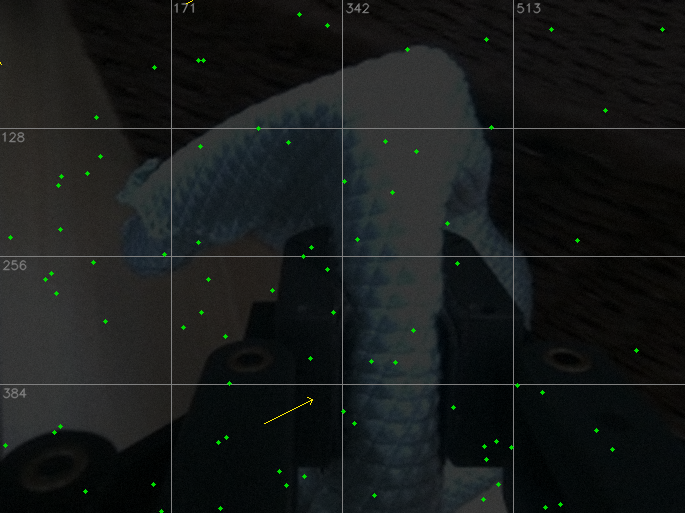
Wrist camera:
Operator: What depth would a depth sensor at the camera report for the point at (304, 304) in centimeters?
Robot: 7.6 centimetres
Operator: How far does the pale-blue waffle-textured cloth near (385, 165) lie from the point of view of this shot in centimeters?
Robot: 7.8 centimetres
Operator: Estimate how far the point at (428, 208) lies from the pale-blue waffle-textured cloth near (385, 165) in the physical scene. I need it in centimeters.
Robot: 0.9 centimetres
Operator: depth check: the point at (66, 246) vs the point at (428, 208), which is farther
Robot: the point at (66, 246)
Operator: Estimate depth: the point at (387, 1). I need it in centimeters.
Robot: 27.4 centimetres
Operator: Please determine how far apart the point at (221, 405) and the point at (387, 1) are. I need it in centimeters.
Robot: 26.0 centimetres
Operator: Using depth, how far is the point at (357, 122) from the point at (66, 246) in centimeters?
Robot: 17.4 centimetres
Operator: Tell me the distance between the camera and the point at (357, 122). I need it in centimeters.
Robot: 7.9 centimetres
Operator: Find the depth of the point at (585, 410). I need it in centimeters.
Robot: 6.2 centimetres
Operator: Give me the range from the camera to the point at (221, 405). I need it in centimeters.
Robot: 6.1 centimetres
